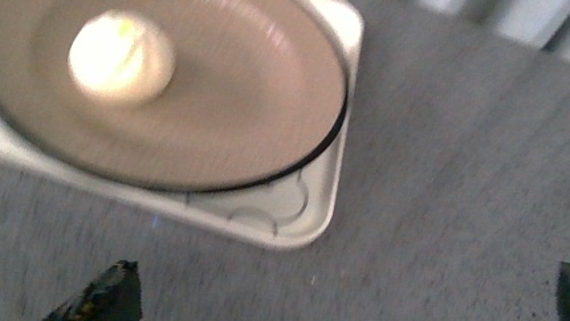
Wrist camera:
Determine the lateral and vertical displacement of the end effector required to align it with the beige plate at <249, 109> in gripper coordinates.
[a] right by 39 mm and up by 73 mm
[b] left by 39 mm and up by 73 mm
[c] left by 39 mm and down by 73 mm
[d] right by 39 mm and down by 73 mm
[c] left by 39 mm and down by 73 mm
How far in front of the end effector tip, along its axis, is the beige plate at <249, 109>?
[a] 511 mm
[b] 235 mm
[b] 235 mm
